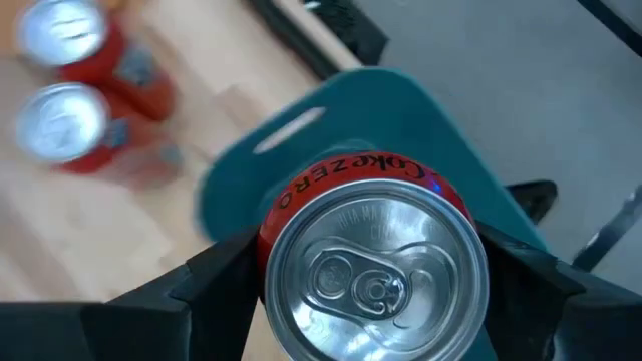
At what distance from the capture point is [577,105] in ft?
3.947

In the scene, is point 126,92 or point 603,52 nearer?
point 126,92

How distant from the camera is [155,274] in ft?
1.057

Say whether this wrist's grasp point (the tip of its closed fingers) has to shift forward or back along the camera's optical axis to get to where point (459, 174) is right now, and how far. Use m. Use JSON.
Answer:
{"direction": "forward", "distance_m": 0.134}

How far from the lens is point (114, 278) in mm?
319

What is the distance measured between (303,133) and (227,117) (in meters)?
0.122

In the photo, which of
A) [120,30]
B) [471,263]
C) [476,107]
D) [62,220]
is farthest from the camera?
[476,107]

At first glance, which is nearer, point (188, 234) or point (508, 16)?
point (188, 234)

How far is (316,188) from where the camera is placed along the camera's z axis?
0.083m

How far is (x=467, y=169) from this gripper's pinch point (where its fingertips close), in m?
0.160

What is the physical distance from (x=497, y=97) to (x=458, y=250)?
1314 mm

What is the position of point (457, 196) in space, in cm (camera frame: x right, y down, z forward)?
(3.5, 0.3, 8.6)

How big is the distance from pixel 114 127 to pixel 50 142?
0.039 m

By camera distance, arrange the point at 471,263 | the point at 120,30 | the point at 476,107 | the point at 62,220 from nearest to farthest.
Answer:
the point at 471,263 < the point at 120,30 < the point at 62,220 < the point at 476,107

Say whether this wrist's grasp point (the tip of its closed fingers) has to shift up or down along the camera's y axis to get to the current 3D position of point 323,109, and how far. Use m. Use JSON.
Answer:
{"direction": "up", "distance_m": 0.075}

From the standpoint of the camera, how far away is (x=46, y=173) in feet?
1.082

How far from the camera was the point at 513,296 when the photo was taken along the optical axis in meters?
0.074

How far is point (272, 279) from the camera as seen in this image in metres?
0.082

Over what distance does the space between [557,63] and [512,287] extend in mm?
1489

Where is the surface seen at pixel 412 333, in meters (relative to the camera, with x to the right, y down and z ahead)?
(0.021, 0.038, 0.081)

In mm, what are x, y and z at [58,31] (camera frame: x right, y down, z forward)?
(-186, -105, 224)

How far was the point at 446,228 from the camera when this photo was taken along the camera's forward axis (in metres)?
0.081

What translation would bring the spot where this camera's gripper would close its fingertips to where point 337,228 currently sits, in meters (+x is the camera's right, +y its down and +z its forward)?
(-0.008, -0.007, -0.028)

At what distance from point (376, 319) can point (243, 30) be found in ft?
1.197

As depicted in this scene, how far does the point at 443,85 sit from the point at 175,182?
1.103 m

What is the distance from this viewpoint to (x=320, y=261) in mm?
82
